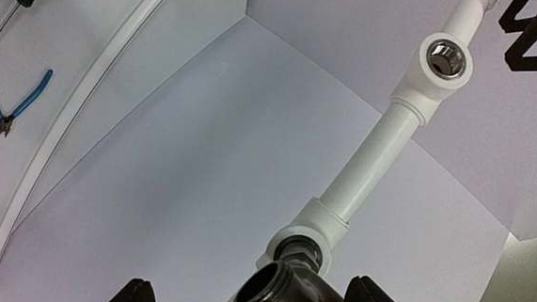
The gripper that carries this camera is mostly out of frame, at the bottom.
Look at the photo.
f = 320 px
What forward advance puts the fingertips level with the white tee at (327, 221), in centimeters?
8.2

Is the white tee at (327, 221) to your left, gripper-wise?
no

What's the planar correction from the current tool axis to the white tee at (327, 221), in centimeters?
right: 4.7 and down: 4.3

